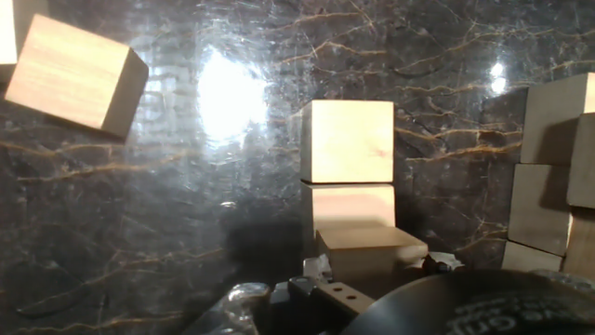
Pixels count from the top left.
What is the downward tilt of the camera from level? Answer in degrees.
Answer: 82
